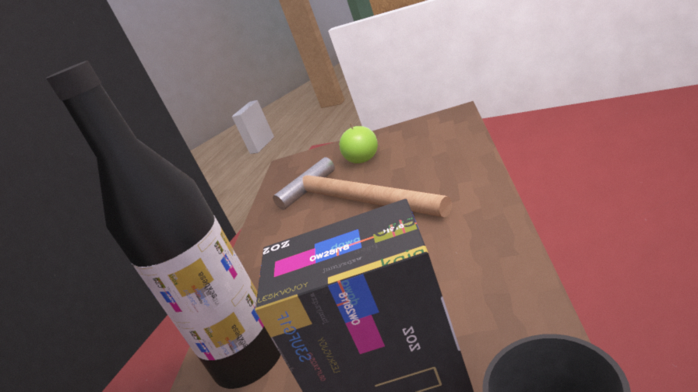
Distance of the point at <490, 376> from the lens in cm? It's roughly 26cm from the lens.
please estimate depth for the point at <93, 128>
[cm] Its depth is about 35cm.
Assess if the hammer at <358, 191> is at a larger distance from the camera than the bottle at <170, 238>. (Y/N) Y.
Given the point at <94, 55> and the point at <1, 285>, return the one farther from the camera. Probably the point at <94, 55>.
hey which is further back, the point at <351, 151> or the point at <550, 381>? Probably the point at <351, 151>.
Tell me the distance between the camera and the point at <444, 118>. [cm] Close to 81cm.
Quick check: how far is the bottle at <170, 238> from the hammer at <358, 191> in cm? Somewhere around 32cm.
